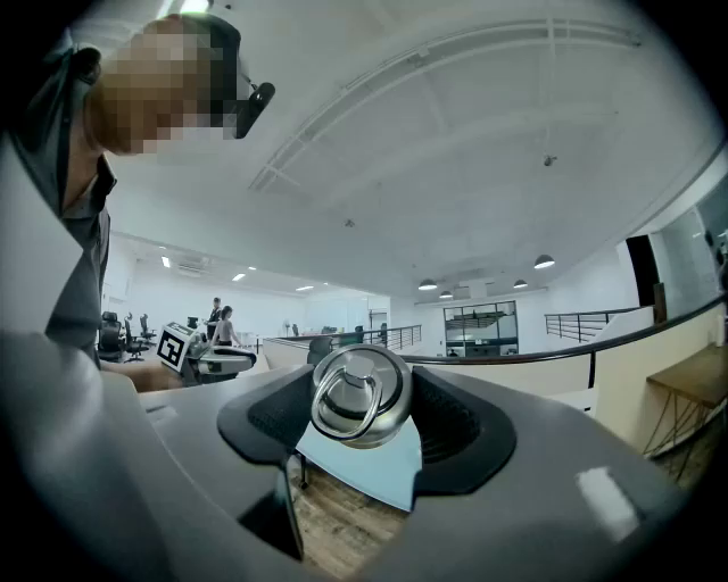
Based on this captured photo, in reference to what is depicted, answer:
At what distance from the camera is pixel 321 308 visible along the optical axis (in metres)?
5.616

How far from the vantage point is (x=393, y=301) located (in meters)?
5.675

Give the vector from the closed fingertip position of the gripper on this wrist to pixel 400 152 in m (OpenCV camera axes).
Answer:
(0.542, -2.025, 2.079)

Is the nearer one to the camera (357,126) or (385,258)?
(357,126)

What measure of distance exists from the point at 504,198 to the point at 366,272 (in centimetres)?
366.1

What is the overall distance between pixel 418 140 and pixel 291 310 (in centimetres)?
560.2

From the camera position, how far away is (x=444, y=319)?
6.421 m

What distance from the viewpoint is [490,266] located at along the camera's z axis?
17.902 ft

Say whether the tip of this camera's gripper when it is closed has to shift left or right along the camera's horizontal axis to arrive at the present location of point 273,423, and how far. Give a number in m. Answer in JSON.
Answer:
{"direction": "left", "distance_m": 0.036}

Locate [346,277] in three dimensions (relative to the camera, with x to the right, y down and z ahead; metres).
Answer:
(-0.463, -0.141, 4.133)

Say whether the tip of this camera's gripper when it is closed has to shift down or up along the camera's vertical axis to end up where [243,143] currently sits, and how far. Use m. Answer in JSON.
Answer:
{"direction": "up", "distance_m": 1.870}

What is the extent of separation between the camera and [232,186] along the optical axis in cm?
214.9

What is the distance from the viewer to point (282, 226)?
9.566 ft

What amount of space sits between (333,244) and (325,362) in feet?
12.514

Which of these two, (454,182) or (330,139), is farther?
(454,182)

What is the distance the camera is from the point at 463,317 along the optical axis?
20.204 ft

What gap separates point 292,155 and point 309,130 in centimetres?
44.6

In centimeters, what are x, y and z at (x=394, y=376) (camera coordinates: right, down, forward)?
(1.7, 5.6, 9.5)

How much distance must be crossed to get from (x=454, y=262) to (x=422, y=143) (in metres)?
4.203

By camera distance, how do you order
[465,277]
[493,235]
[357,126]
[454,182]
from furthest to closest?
1. [465,277]
2. [493,235]
3. [454,182]
4. [357,126]

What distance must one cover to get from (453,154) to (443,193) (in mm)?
889

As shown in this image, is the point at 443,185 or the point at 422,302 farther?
the point at 422,302

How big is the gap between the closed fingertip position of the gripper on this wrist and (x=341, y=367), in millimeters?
15

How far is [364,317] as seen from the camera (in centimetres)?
551.9

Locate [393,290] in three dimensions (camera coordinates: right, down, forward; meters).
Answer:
(0.892, 0.217, 5.473)

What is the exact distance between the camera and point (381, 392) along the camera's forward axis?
0.276ft

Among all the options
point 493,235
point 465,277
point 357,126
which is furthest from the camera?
point 465,277
